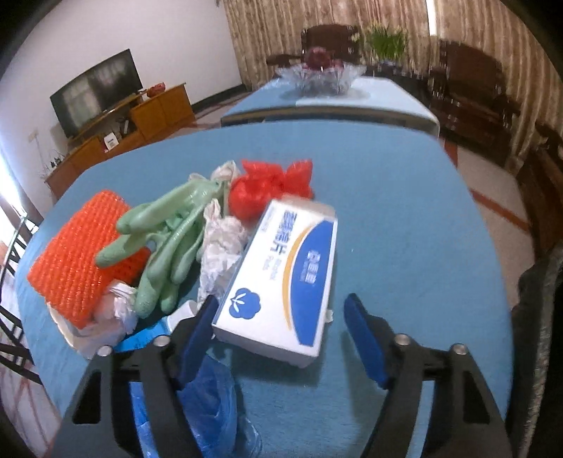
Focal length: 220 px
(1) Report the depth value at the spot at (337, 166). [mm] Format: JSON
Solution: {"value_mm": 259}
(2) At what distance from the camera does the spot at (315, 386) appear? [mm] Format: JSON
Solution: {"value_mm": 115}
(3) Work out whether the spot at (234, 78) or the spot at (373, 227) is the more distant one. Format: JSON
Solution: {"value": "spot at (234, 78)"}
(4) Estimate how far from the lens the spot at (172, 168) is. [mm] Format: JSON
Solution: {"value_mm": 346}
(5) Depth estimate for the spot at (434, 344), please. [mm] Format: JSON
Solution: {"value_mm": 113}
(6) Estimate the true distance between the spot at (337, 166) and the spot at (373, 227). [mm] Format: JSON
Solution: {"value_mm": 109}
